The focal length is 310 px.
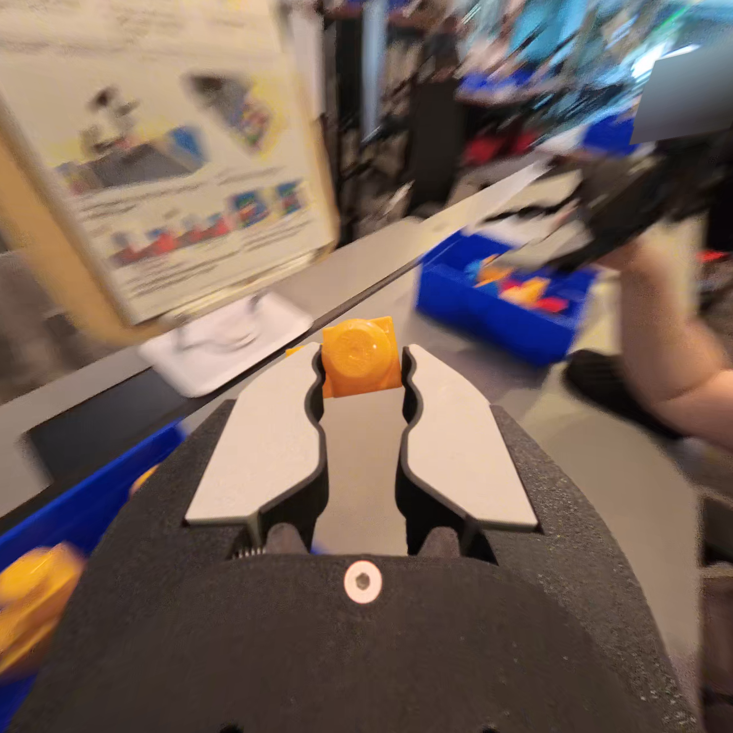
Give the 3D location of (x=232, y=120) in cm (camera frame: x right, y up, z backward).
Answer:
(-14.5, 26.6, -33.3)

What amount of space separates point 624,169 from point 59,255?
0.515 m

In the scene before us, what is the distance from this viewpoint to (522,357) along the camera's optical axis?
545mm

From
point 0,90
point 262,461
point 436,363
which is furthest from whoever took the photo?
point 0,90

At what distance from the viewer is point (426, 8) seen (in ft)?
7.226

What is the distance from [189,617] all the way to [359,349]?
0.274 ft

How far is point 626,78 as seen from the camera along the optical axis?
445.3 cm

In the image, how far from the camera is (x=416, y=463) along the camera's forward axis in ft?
0.244

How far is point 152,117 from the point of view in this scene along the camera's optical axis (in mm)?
283

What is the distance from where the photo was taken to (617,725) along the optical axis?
0.037m

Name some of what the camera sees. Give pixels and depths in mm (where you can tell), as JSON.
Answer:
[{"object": "orange block", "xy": [360, 360], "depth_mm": 113}, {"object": "white stand", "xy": [221, 345], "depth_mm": 488}, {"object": "blue bin", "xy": [91, 511], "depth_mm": 256}, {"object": "bare grey table", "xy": [495, 396]}]

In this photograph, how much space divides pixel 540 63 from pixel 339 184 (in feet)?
13.533

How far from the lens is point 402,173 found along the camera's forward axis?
3.207 metres

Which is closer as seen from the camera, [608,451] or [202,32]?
[202,32]

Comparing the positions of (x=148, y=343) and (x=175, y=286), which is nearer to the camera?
(x=175, y=286)

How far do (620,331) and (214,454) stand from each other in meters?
0.532

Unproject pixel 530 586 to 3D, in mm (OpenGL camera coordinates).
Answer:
(26, -35, -49)

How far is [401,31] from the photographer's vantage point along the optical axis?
6.296 feet
